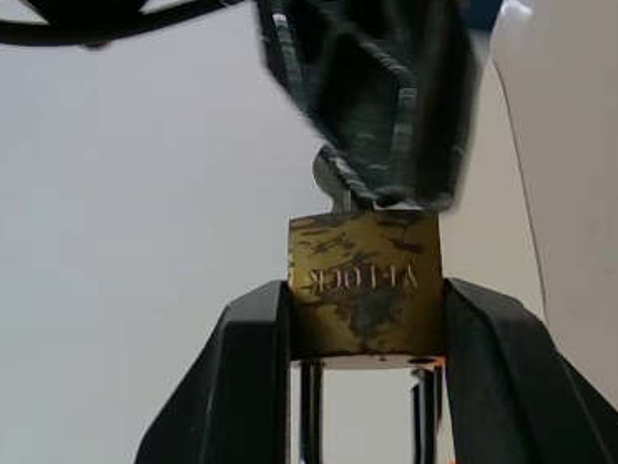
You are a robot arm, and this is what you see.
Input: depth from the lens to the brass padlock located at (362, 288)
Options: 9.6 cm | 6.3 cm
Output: 9.6 cm
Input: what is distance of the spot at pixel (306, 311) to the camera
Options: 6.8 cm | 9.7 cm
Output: 9.7 cm
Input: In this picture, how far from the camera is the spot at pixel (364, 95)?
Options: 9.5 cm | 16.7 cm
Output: 9.5 cm
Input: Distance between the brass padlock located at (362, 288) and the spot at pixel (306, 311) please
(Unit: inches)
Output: 0.4 in
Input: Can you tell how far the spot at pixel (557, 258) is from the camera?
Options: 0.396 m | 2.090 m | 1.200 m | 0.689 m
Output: 0.396 m
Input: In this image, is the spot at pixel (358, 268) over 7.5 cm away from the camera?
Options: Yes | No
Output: Yes
